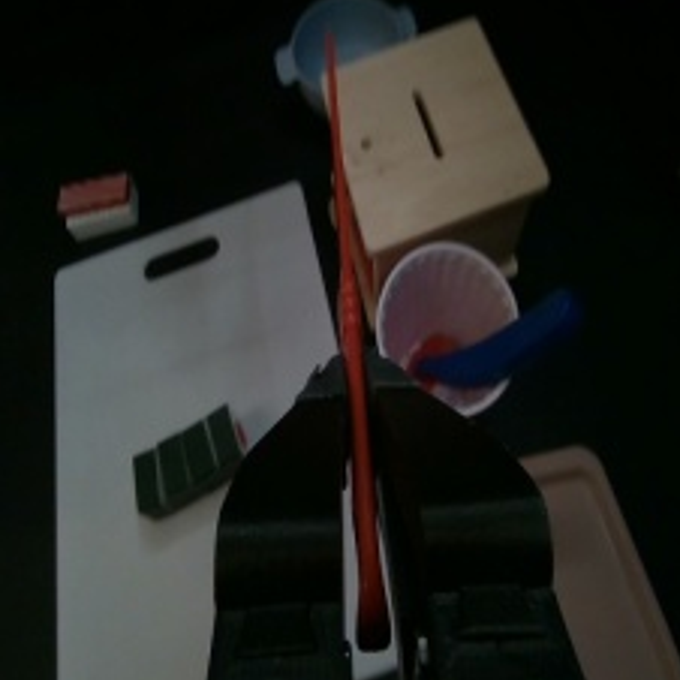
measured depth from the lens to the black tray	Not in frame.
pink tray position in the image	x=597, y=564
